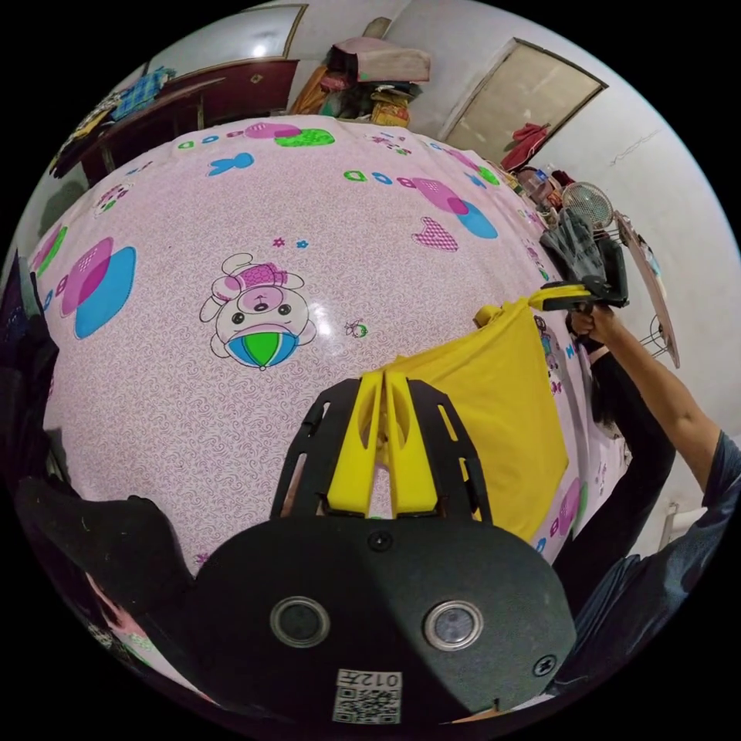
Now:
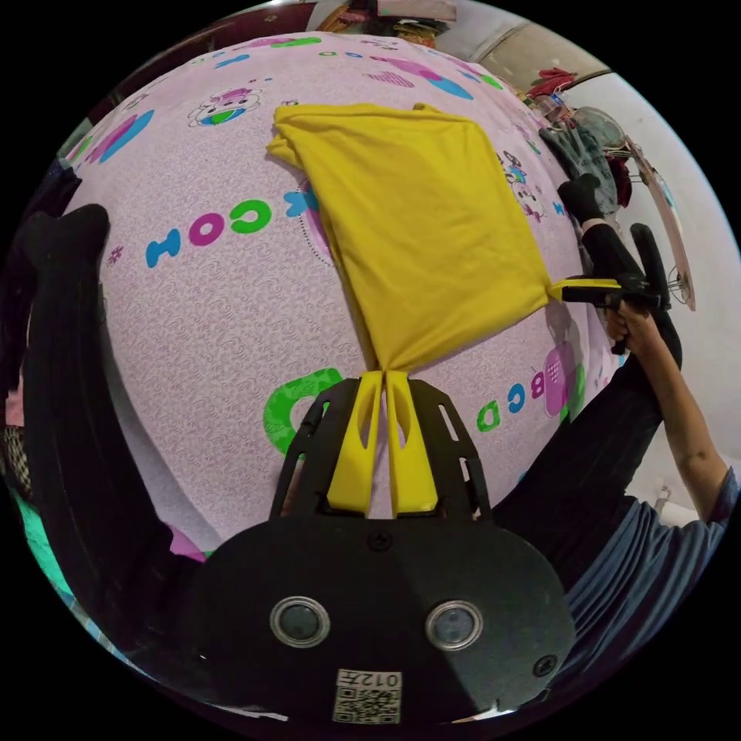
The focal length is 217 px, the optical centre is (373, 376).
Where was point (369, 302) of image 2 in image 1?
hidden
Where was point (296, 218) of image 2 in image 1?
hidden
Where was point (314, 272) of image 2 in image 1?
hidden
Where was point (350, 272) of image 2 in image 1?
hidden
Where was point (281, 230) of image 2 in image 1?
hidden
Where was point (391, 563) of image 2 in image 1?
on the gripper
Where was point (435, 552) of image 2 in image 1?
on the gripper
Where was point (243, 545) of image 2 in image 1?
on the gripper
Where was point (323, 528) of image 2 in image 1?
on the gripper
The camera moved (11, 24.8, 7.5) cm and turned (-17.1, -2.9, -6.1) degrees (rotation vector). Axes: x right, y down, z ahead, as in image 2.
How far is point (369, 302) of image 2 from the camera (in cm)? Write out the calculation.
Match in image 1: hidden, so can't triangulate
Depth by eye ≈ 18.7 cm
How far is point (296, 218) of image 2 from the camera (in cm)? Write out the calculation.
Match in image 1: hidden, so can't triangulate
Depth by eye ≈ 16.3 cm
